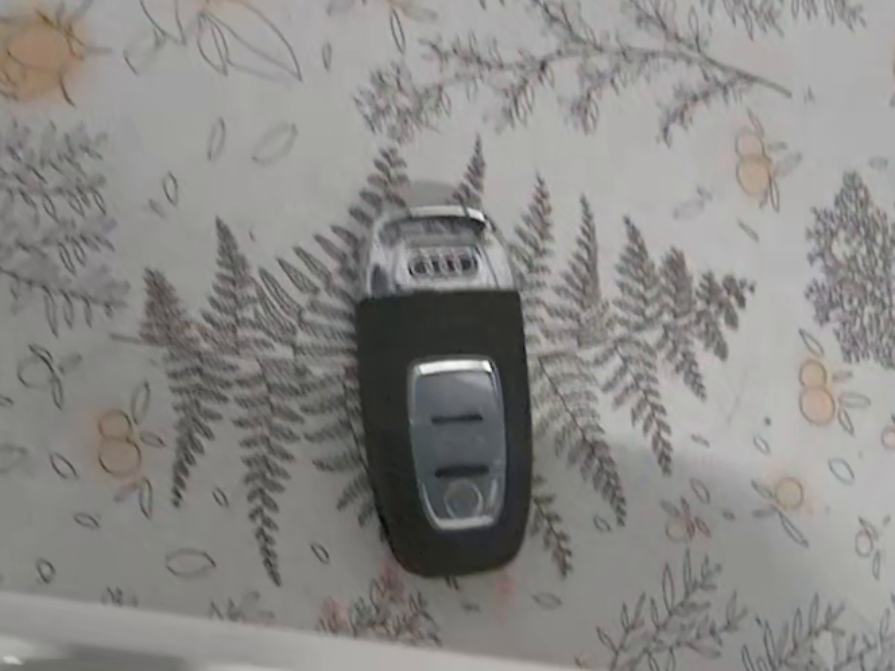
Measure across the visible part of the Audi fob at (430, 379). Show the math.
Physical span ≈ 3.9 cm
Edges: (359, 383), (527, 374)
Apparent span = √((527 − 359)² + (383 − 374)²) = 168 px
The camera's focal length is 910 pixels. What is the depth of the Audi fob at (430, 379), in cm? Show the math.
Distance from the camera = focal length × physical span / apparent span = 910 × 3.9 / 168 = 21.1 cm
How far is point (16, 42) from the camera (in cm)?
19.9
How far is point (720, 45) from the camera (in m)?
0.244
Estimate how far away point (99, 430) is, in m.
0.200
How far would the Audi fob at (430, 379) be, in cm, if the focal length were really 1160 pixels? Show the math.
Distance from the camera = focal length × physical span / apparent span = 1160 × 3.9 / 168 = 26.9 cm
